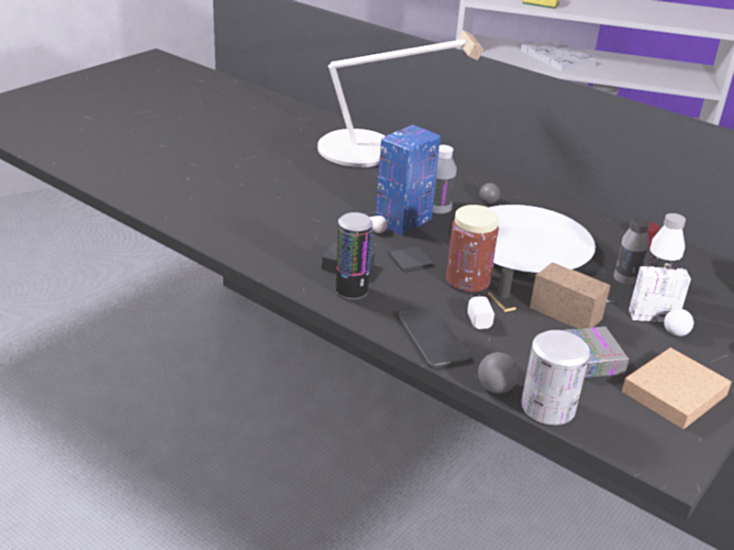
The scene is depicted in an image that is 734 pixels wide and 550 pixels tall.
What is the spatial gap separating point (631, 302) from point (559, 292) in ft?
0.448

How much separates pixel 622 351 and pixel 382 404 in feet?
4.261

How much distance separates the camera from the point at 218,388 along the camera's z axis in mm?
2559

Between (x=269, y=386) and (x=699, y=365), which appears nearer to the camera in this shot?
(x=699, y=365)

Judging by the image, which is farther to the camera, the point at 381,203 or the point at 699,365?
the point at 381,203

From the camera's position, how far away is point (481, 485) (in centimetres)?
229.8

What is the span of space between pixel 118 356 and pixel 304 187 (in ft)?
3.830

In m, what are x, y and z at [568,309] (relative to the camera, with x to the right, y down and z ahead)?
(0.314, 0.054, 1.396)

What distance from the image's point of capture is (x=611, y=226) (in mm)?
1688

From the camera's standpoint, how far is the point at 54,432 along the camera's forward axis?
7.784 ft

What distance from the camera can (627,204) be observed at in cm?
194.3

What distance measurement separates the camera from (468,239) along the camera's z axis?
1414 millimetres

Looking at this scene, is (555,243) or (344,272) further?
(555,243)

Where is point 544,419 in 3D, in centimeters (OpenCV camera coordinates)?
(23.8, 19.4, 120.2)

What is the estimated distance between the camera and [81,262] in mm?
3071

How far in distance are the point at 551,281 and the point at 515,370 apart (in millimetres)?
219

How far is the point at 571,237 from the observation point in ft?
5.322
